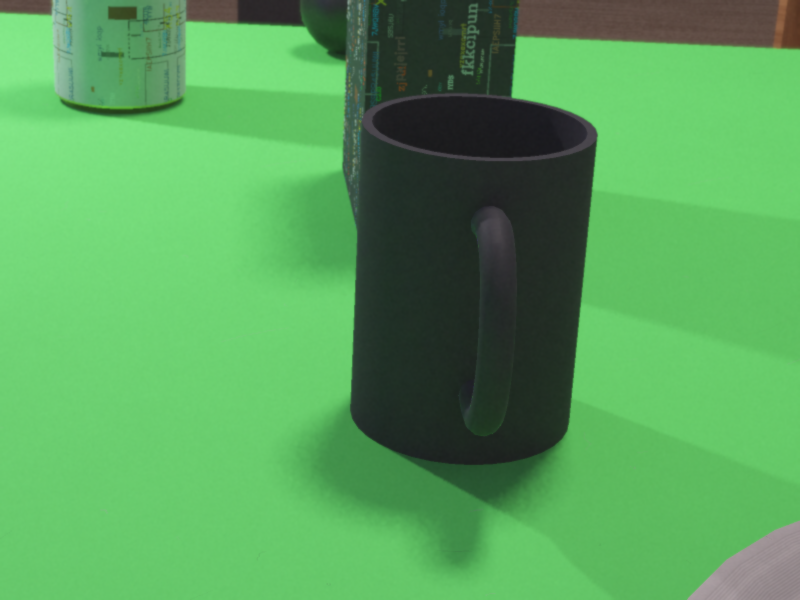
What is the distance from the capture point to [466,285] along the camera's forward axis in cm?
44.8

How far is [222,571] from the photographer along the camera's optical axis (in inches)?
16.15

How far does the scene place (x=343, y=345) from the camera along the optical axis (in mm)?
545

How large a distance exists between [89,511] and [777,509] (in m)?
0.194

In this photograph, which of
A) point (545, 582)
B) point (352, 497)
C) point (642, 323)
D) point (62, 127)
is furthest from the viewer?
point (62, 127)

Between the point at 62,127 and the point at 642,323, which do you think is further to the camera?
the point at 62,127

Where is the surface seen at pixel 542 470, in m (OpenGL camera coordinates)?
(0.042, -0.050, -0.469)

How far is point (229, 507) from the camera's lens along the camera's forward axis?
1.445 ft

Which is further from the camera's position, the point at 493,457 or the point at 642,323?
the point at 642,323

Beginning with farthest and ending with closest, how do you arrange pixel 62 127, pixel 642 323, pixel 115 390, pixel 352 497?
pixel 62 127
pixel 642 323
pixel 115 390
pixel 352 497

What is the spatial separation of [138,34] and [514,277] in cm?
40.8

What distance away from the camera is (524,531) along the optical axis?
0.436 m

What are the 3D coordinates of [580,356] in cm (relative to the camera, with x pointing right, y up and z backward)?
(6.2, -1.9, -54.6)

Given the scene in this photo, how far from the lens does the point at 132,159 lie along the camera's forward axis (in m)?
0.723

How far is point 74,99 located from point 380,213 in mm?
375

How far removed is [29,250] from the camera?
61.3 centimetres

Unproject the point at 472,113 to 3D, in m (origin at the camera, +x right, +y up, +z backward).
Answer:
(0.023, 0.058, -0.497)

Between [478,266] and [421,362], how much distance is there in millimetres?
35

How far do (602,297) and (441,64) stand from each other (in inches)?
4.30

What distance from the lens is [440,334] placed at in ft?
1.492

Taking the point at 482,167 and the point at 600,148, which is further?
the point at 600,148

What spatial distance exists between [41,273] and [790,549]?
0.313 meters

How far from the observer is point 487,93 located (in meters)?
0.620
